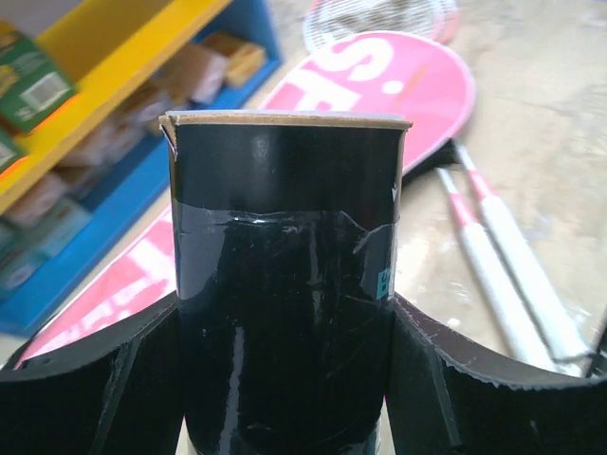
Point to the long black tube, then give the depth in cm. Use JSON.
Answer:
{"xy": [285, 284], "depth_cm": 8.4}

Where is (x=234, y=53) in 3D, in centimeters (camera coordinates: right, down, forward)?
(-11.1, -26.2, 54.4)

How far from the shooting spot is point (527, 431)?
0.169 feet

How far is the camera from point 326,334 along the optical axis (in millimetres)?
90

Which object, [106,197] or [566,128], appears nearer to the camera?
[566,128]

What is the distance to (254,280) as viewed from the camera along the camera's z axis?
8.5 centimetres

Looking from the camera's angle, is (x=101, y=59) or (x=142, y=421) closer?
(x=142, y=421)

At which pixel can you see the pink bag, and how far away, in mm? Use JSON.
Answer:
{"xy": [379, 85], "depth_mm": 469}

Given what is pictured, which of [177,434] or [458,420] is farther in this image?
[177,434]

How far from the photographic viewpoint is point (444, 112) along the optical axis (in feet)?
1.369

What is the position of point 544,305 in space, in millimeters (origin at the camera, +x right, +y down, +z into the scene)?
(207, 66, 322)

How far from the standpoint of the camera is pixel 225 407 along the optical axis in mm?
95

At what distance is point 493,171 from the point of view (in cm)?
41.9

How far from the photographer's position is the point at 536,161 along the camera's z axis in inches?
16.33

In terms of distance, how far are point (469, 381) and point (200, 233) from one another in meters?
0.064

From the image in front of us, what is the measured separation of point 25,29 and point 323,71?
1.102 feet

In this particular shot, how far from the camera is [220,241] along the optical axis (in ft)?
0.279

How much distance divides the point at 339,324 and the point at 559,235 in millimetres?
373

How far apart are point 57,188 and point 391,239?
0.493 m
